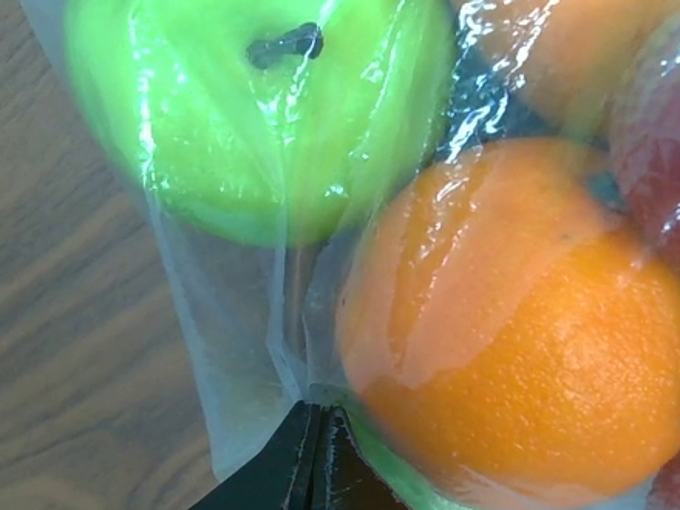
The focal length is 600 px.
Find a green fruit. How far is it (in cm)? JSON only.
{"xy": [263, 79], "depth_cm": 12.9}
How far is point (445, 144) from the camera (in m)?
0.125
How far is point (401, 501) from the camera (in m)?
0.084
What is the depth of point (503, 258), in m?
0.109
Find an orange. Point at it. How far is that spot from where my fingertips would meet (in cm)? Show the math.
Where the fingertips would meet: pixel (321, 415), depth ≈ 14.8 cm
Orange: pixel (524, 353), depth ≈ 10.7 cm
Ahead = object depth - fingertip depth = 10.7 - 14.8 = -4.1 cm
Right of the fingertips ≈ 3.8 cm
Down from the fingertips ≈ -1.8 cm
Total distance = √(ahead² + right² + down²) = √((-4.1)² + 3.8² + (-1.8)²) = 5.9 cm
